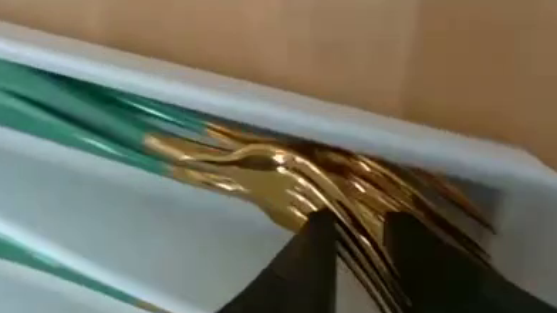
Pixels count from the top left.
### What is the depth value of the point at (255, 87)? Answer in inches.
5.1 inches

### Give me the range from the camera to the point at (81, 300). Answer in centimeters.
17.8 centimeters

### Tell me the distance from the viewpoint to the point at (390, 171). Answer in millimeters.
117 millimeters

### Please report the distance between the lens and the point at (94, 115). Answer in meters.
0.144 meters

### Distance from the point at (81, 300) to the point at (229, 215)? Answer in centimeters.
8.1 centimeters

